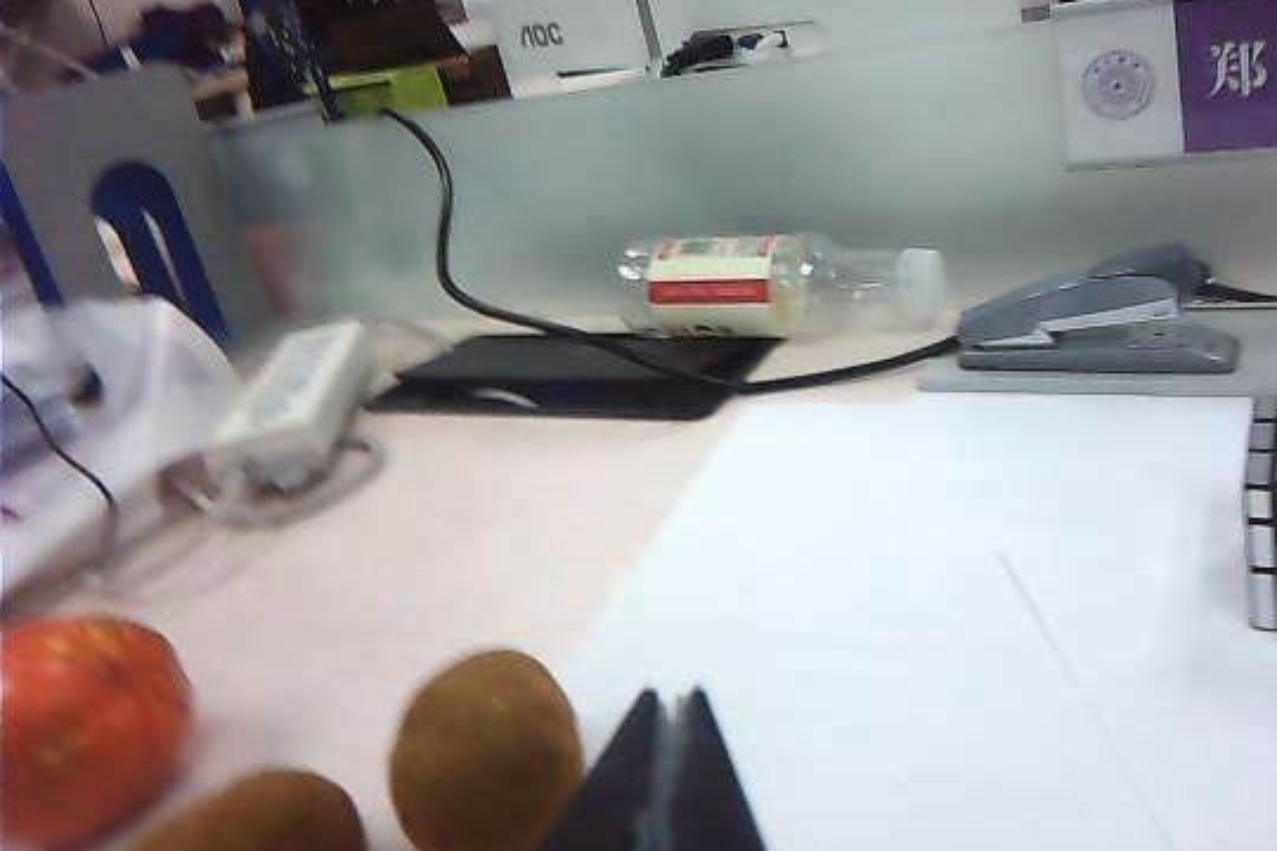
> To drag a cursor across this photo from the stapler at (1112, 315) to the kiwi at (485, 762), which way would you move the mouse, right or left?
Left.
> Which side edge of the image is the stapler not nearer to than the plastic bottle at (800, 284), right or left?
Left.
> To help a person at the camera spot the kiwi, should I tell them it's left or right of the plastic bottle at (800, 284)?
Left.
> If they were matching objects, which would take up more pixels in this wrist-camera shot, the kiwi or the plastic bottle at (800, 284)?
The kiwi.
> For the plastic bottle at (800, 284) and the kiwi to be equally far from the camera by moving only the plastic bottle at (800, 284), should the plastic bottle at (800, 284) go toward the camera or away from the camera?
Toward the camera.
> If you slide a sheet of paper down over the printed photo from its top edge, which of the stapler or the kiwi gets hidden first?
The stapler.
